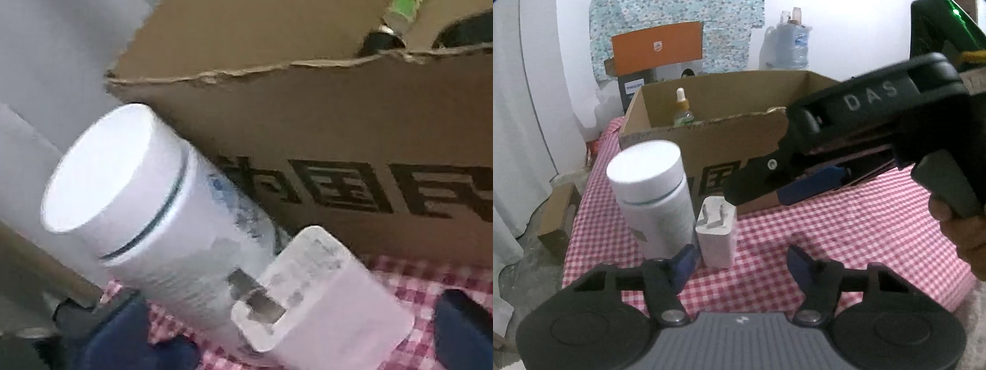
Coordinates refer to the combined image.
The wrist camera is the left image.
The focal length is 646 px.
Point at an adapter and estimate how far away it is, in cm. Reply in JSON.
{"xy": [324, 311], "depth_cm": 20.9}
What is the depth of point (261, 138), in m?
0.210
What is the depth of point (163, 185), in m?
0.202
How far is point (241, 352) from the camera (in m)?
0.249
